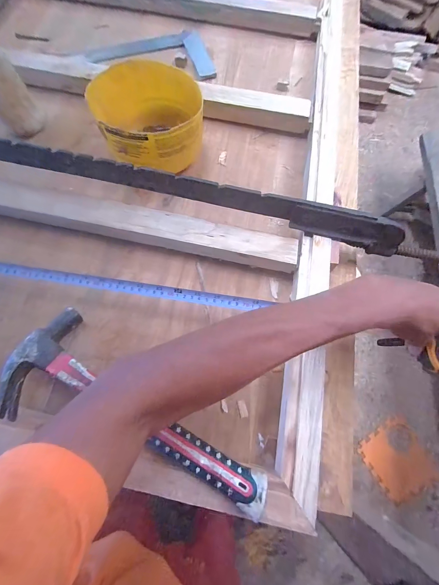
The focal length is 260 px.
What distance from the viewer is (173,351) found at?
0.675 feet

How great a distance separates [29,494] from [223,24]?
2.828ft

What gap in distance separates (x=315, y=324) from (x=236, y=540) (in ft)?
4.779

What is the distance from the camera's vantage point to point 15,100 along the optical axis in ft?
1.399

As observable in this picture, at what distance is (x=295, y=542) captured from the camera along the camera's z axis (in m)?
1.194

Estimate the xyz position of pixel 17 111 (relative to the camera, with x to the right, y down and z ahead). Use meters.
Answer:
(-0.344, -0.308, 0.437)

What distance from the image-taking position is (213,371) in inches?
7.99

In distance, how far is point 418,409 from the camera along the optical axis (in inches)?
50.42

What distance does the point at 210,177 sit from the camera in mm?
452

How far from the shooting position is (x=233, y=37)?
1.926ft

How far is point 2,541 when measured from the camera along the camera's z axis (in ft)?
0.365

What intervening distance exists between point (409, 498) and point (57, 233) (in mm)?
1701

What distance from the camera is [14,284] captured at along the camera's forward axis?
1.221ft

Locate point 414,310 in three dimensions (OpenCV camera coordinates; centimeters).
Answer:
(17.6, 1.6, 23.2)

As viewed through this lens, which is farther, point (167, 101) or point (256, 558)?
point (256, 558)

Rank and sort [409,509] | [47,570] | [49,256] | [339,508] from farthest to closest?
[409,509] > [49,256] > [339,508] > [47,570]

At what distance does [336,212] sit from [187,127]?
0.248 m

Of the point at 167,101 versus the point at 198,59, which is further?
the point at 198,59

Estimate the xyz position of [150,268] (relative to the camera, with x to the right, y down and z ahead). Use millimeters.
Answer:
(-108, -37, 401)

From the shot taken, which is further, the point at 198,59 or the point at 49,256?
the point at 198,59

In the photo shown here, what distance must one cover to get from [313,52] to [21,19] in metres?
0.672

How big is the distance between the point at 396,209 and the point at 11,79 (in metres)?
1.955

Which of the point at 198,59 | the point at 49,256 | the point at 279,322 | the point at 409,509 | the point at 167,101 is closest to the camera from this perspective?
the point at 279,322
